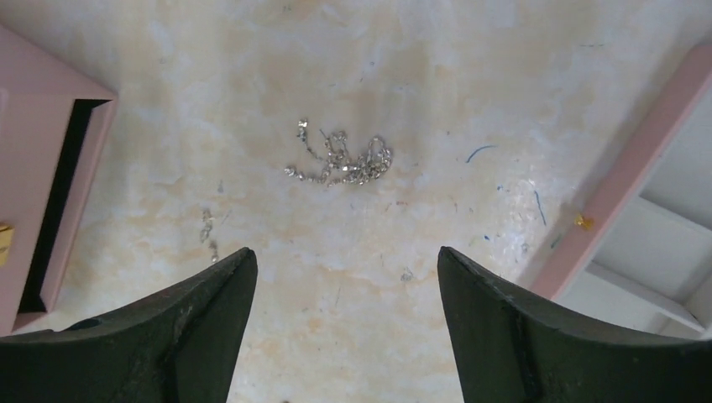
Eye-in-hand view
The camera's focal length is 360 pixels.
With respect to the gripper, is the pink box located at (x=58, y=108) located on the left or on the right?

Left.

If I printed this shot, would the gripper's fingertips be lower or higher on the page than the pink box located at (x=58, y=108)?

Lower.

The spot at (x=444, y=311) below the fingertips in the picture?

Yes.

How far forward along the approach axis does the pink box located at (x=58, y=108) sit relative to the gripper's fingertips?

117mm.

